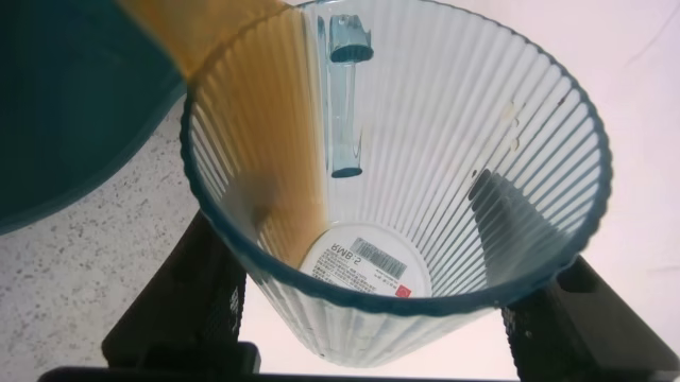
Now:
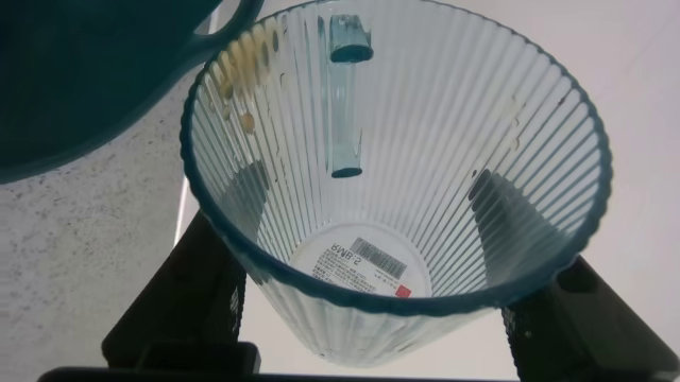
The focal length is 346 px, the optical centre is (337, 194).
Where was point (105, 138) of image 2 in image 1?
[101, 177]
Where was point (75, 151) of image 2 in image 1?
[71, 193]
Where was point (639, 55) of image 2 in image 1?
out of view
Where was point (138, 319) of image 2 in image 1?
on the gripper
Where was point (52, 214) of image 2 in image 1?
[96, 265]
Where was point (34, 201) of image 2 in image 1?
[76, 253]
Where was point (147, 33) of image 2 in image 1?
[133, 67]
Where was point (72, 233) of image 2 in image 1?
[119, 281]
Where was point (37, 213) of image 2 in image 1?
[81, 265]
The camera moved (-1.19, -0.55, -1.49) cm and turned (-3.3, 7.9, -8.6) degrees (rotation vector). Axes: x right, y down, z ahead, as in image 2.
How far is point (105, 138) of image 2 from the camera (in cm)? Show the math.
In image 1: (101, 177)
Lens distortion: small
With the camera's turn undone = (101, 177) rotated by (3.3, -7.9, 8.6) degrees = (29, 110)
Disparity in x = 29 - 105 = -76 px
Pixels from centre = 29 - 337 = -308 px
Depth = (focal length * move right - pixels from centre * move ahead) / disparity = (346 * (-1.19) - (-308) * (-1.49)) / (-76) = (-411.74 - 458.92) / (-76) = -870.66 / (-76) = 11.5 cm
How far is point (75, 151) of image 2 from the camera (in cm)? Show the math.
In image 1: (71, 193)
Lens distortion: small
With the camera's turn undone = (71, 193) rotated by (3.3, -7.9, 8.6) degrees = (-11, 123)
Disparity in x = -11 - 75 = -86 px
Pixels from centre = -11 - 337 = -348 px
Depth = (focal length * move right - pixels from centre * move ahead) / disparity = (346 * (-1.19) - (-348) * (-1.49)) / (-86) = (-411.74 - 518.52) / (-86) = -930.26 / (-86) = 10.8 cm
